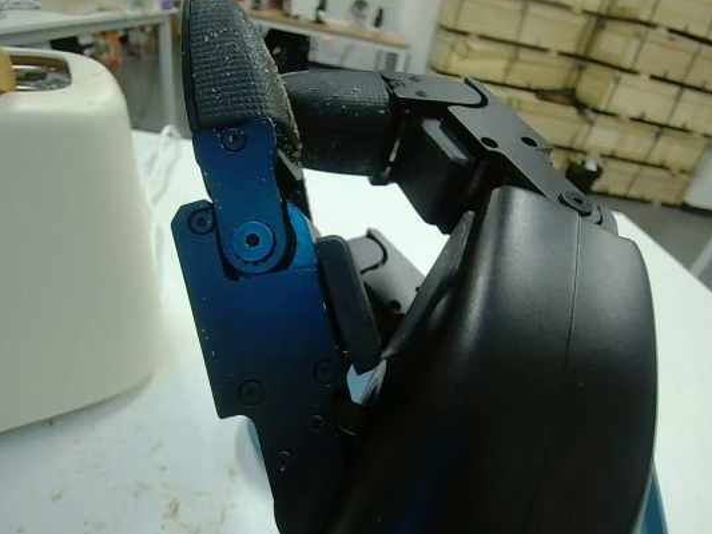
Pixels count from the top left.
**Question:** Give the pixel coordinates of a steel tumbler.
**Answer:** not in view

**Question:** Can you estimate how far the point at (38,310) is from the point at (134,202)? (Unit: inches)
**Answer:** ~2.5 in

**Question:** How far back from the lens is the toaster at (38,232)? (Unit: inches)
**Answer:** ~6.6 in

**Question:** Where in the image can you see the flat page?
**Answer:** no flat page visible

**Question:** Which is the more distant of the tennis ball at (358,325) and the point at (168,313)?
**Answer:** no tennis ball in this image

